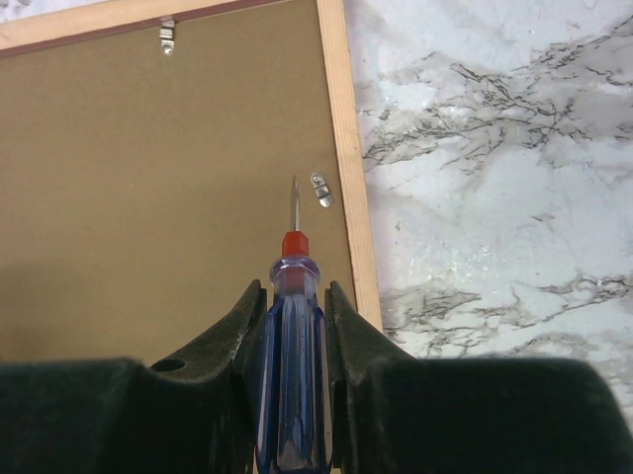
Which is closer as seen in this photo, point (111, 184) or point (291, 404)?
point (291, 404)

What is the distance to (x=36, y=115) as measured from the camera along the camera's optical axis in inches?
10.45

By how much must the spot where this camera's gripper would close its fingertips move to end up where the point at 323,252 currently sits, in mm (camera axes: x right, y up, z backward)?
(9, 11, -116)

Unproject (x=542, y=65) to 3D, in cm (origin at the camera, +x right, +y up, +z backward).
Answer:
(13.7, 10.7, -23.6)

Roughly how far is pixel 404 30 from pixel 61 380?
10.32 inches

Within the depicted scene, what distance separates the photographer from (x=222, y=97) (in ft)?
0.823

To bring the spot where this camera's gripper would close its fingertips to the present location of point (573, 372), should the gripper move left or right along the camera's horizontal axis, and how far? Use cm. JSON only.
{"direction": "right", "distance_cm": 2.8}

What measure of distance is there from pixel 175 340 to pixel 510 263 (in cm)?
24.8

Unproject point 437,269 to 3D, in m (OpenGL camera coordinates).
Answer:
(0.082, -0.020, -0.269)

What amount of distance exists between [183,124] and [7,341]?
0.228m

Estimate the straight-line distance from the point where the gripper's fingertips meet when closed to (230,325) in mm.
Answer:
54

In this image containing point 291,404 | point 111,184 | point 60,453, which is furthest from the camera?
point 111,184

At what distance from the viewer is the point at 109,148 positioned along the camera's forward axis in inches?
10.44

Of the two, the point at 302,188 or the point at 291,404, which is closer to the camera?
the point at 291,404

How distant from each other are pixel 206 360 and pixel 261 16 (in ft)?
0.759

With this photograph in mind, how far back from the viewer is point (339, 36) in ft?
0.774

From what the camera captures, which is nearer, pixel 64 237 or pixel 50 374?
pixel 50 374

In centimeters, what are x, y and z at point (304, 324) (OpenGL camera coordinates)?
(-0.5, -2.5, -11.5)

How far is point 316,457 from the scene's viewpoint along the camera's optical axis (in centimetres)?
8.7

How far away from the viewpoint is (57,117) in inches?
10.41

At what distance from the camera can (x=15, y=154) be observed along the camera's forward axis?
273 mm

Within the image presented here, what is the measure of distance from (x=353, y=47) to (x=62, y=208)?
0.762ft

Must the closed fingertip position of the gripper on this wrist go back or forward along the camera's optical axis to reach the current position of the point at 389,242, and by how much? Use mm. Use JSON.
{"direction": "forward", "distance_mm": 119}

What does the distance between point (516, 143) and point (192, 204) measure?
0.219 meters

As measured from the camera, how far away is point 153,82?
0.253 m

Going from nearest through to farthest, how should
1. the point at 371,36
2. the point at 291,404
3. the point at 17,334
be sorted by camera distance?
1. the point at 291,404
2. the point at 371,36
3. the point at 17,334

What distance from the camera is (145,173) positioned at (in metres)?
0.266
